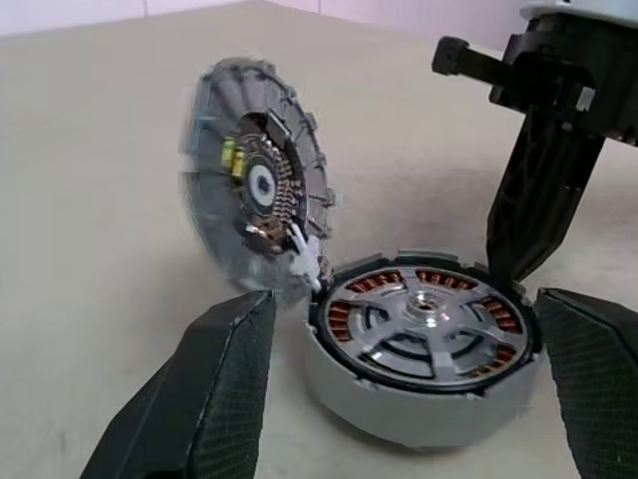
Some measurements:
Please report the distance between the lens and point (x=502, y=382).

163 mm

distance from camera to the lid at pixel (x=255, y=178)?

186 mm

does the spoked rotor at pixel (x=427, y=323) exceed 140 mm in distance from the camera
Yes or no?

Yes

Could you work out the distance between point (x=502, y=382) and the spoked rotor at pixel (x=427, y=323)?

35 mm

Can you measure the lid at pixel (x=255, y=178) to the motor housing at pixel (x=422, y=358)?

85 mm

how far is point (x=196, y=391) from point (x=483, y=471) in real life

135 mm

